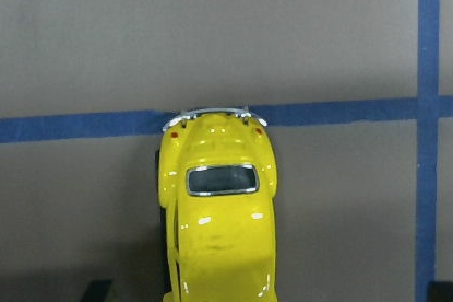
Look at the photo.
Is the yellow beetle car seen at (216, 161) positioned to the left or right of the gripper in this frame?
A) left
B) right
A)
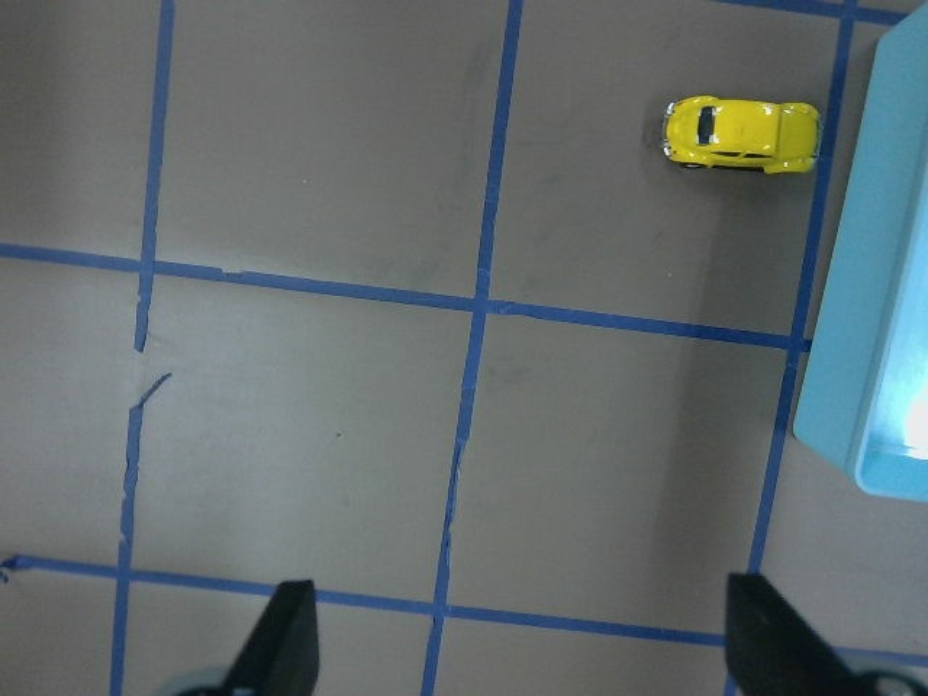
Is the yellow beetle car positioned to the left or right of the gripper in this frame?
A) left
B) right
B)
